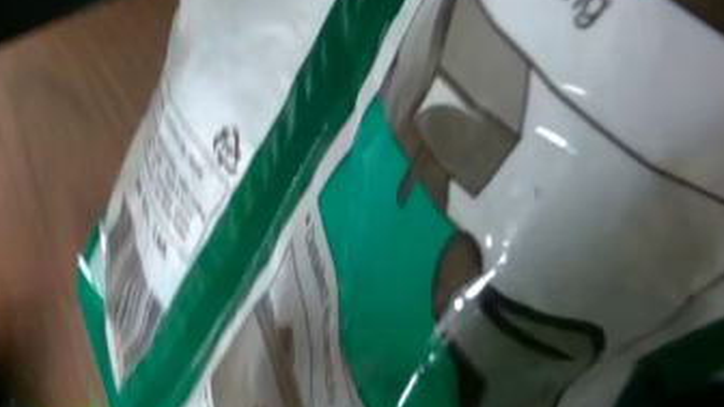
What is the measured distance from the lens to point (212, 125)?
0.131 meters

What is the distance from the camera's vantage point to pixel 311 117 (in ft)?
0.352

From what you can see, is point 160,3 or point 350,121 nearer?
point 350,121

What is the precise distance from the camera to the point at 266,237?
0.374 feet

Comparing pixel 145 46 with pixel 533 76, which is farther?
pixel 145 46

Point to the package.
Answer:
(434, 244)

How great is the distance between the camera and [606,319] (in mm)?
66

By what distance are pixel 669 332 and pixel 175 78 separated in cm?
10.8

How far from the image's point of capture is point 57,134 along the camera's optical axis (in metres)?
0.245

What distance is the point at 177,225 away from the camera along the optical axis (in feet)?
0.466

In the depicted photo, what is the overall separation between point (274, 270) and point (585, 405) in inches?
2.10

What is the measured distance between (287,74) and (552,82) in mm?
58

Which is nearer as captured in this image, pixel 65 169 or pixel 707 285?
pixel 707 285

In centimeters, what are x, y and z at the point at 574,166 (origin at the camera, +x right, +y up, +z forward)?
(1.8, 0.3, 6.3)

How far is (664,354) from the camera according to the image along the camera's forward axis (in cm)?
6.7

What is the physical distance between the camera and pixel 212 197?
5.15 inches

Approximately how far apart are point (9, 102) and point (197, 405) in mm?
220

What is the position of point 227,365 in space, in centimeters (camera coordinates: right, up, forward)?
(-2.4, -2.9, 12.2)
